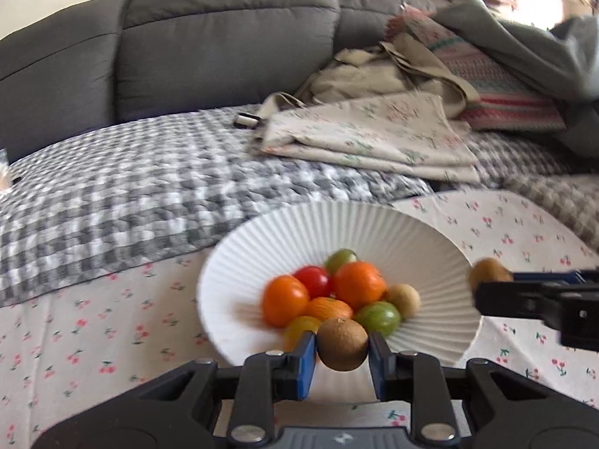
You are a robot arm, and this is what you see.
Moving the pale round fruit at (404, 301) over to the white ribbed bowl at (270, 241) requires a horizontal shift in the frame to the left.
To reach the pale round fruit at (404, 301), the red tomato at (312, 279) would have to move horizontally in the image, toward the right.
